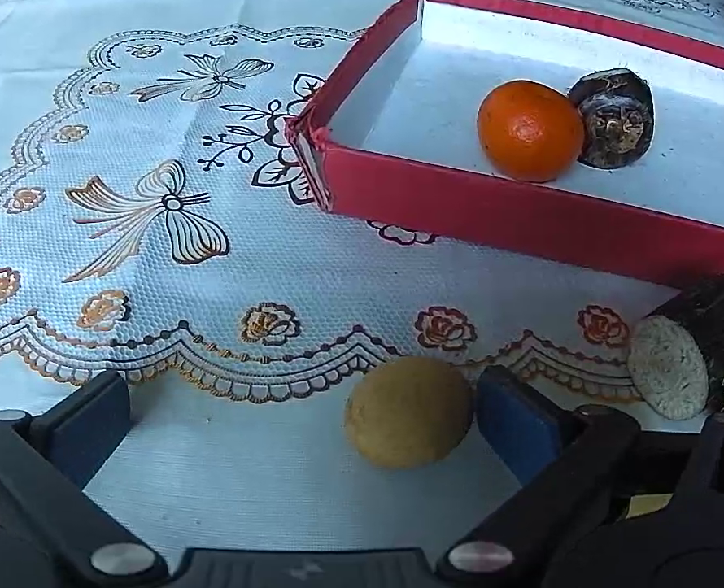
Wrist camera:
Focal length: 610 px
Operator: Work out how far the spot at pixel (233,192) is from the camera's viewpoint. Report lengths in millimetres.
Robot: It's 230 millimetres away.
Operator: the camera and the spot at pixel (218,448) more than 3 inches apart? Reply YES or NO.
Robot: YES
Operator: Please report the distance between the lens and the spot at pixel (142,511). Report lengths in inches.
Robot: 5.3 inches or so.
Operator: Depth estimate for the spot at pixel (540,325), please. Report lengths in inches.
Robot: Approximately 7.4 inches.
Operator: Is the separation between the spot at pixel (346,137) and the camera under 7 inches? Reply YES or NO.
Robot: NO
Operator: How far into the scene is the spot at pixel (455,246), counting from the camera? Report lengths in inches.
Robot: It's 8.3 inches away.
